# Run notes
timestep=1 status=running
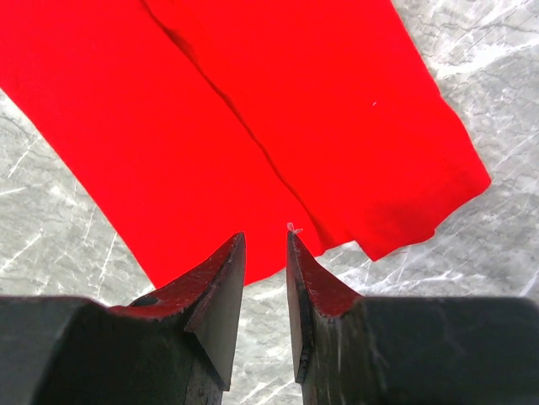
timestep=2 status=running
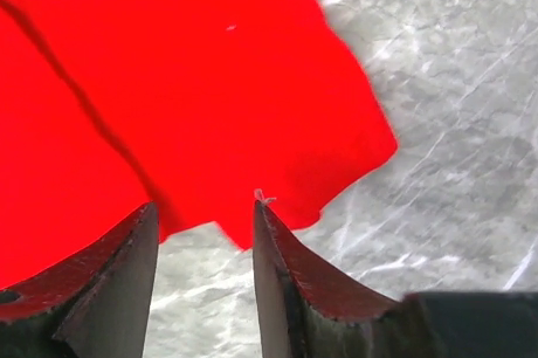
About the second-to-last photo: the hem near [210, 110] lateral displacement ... 0.039 meters to the left
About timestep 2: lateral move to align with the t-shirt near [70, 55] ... 0.062 meters to the left
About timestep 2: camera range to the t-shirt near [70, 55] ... 0.204 meters
